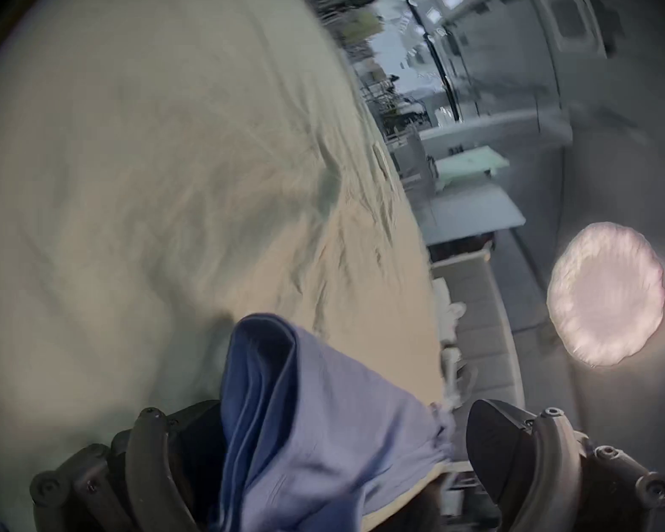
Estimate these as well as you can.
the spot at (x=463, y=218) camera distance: 307.0 cm
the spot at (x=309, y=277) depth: 17.4 cm
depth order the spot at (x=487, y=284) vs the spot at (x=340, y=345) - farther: the spot at (x=487, y=284)
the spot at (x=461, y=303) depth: 118.2 cm
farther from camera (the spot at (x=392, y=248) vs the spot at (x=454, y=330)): the spot at (x=454, y=330)
